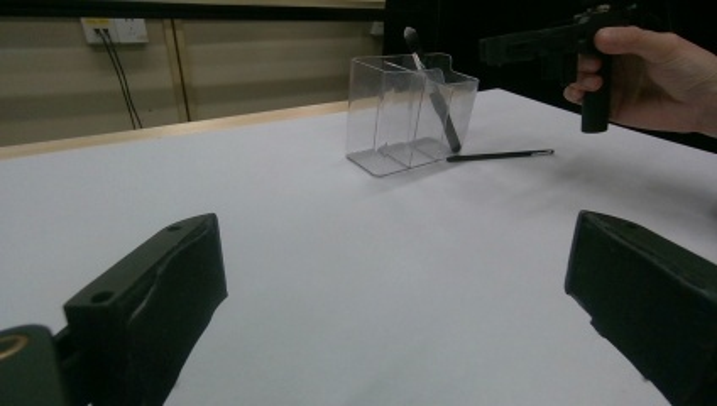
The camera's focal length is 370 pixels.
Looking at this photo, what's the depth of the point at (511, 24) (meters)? 1.128 meters
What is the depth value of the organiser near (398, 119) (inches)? 13.1 inches
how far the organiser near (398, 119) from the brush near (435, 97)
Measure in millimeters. 45 millimeters
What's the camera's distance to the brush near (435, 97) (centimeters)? 34.5 centimeters
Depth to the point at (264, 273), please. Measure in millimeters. 234 millimeters
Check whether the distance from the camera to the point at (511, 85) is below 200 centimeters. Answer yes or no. Yes
